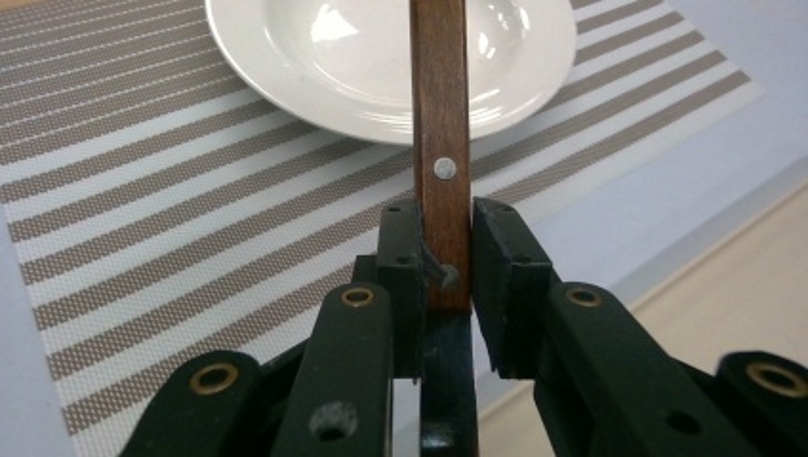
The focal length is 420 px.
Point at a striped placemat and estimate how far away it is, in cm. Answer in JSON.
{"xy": [191, 204], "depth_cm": 20.4}
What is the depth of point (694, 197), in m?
0.250
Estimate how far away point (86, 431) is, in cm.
15.9
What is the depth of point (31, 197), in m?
0.196
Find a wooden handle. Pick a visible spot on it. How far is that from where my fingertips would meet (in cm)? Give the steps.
Where the fingertips would meet: pixel (441, 236), depth ≈ 11.2 cm
Wooden handle: pixel (441, 113), depth ≈ 10.4 cm
Ahead = object depth - fingertip depth = 10.4 - 11.2 = -0.8 cm
Right of the fingertips ≈ -0.1 cm
Down from the fingertips ≈ -3.1 cm
Distance = √(ahead² + right² + down²) = √((-0.8)² + (-0.1)² + (-3.1)²) = 3.2 cm
